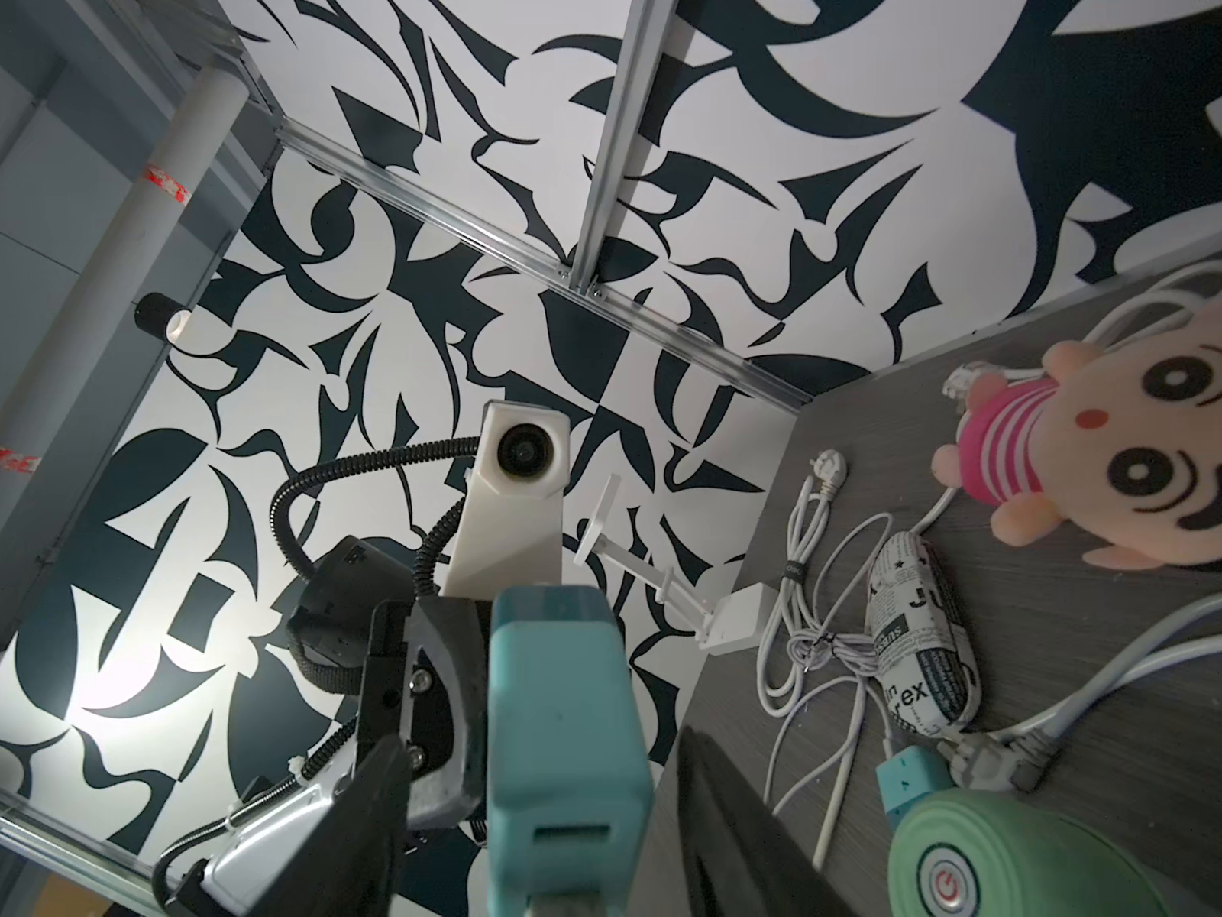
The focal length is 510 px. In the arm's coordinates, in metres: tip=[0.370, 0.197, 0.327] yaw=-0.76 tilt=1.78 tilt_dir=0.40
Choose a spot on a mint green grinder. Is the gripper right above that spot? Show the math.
Mint green grinder: pixel (983, 854)
Going straight down, the gripper lands at: (554, 755)
Gap right in the image ≈ -0.004 m
Gap up in the image ≈ 0.112 m, after correcting for the viewing angle (in raw pixels, the point is below the landing spot)
Image right, in the arm's axes = (cos(yaw), sin(yaw)) = (cos(-0.76), sin(-0.76)) = (0.725, -0.689)
Image up, in the arm's axes = (-sin(yaw), cos(yaw)) = (0.689, 0.725)
Move = gap right × image right + gap up × image up = -0.004 × (0.725, -0.689) + 0.112 × (0.689, 0.725) = (0.074, 0.084) m
Target = tip + move = (0.370, 0.197) + (0.074, 0.084) = (0.444, 0.281) m
Length of the move = √(0.074² + 0.084²) = 0.112 m
Lined up (within 0.02 m)? 0.112 ≥ 0.02, so no
